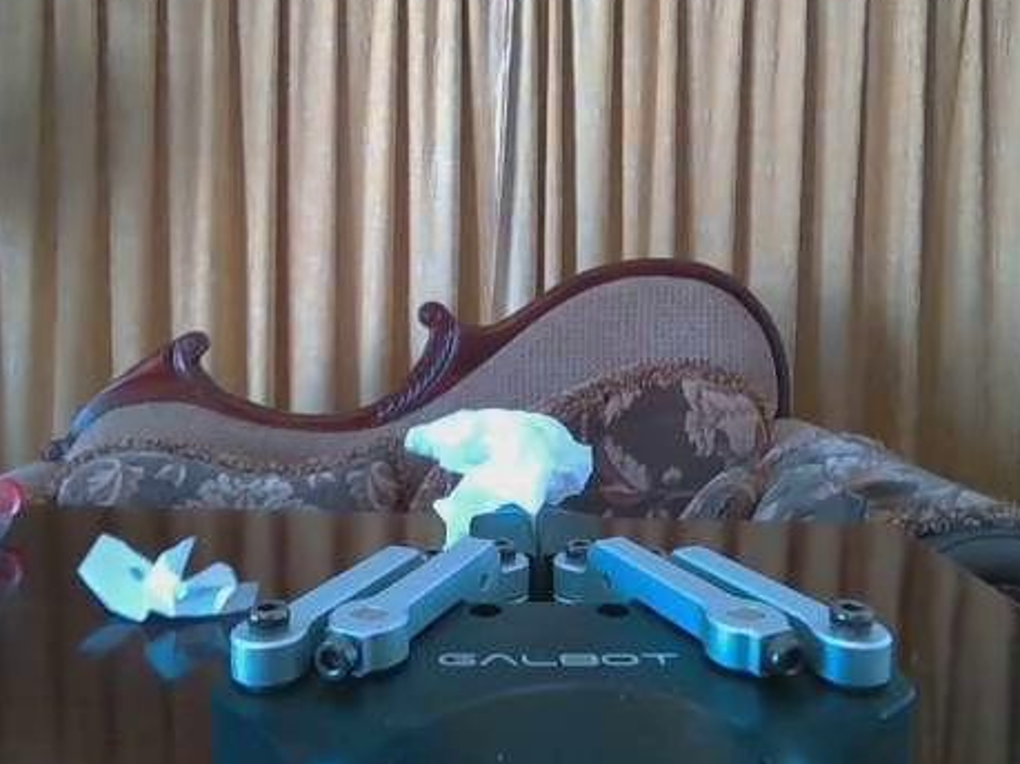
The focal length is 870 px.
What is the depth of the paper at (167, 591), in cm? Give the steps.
True span ~ 4.5 cm
Endpoints: (166, 615), (169, 549)
Apparent span = sqrt((169 - 166)**2 + (615 - 549)**2) = 66 px
Distance from the camera = focal length * true span / apparent span = 870 * 4.5 / 66 = 59.3 cm
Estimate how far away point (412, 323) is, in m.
2.554
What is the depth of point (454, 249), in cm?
250.2
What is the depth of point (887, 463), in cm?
149.3
